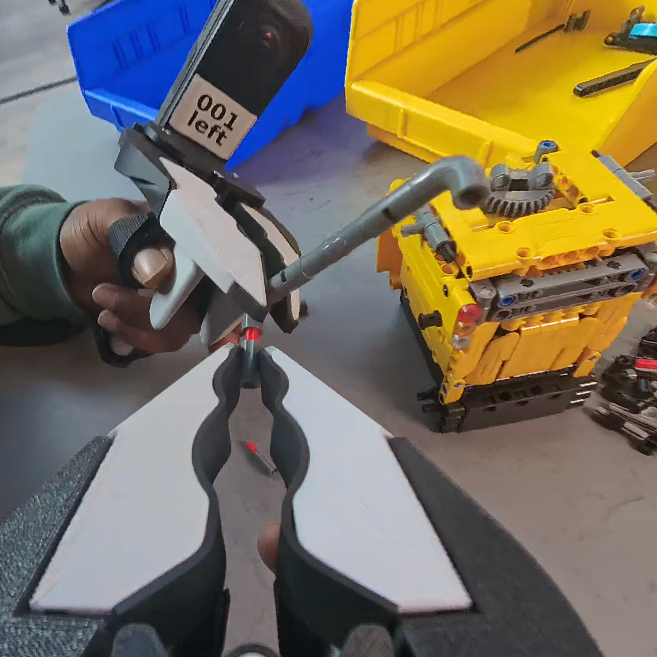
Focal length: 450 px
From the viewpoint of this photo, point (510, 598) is 6 centimetres away.
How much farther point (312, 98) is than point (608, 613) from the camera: 30 centimetres.
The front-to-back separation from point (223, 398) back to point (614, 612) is 9 centimetres.
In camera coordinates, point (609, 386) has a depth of 27 centimetres.
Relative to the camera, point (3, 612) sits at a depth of 5 centimetres.
